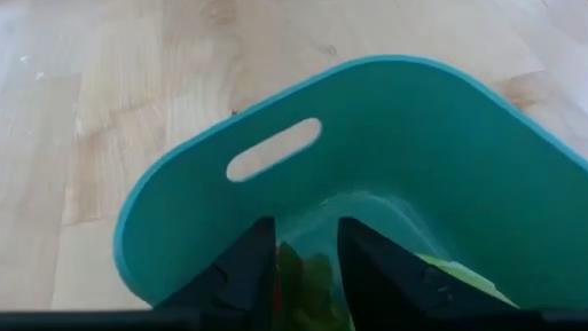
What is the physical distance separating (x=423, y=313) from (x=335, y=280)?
0.206 feet

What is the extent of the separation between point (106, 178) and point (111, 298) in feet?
0.183

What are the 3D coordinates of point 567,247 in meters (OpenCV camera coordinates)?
(0.069, 0.021, 0.096)

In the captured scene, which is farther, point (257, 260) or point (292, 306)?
point (292, 306)

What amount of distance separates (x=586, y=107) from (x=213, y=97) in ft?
0.554

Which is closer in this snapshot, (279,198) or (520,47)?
(279,198)

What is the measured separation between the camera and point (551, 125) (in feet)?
0.535

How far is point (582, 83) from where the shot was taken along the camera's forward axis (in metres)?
0.174

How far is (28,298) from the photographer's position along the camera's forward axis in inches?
5.37

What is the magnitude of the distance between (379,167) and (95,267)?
11.7cm

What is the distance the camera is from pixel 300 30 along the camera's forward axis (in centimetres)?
20.9

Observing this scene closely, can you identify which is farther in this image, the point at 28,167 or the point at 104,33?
the point at 104,33

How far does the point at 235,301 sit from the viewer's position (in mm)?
60

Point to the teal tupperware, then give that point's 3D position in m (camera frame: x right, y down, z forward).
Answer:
[456,158], at (0.050, -0.002, 0.116)

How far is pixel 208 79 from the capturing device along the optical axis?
193 mm

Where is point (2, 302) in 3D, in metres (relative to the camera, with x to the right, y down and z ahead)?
(-0.113, 0.053, 0.136)

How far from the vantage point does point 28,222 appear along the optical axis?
154mm

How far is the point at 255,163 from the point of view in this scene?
162 mm
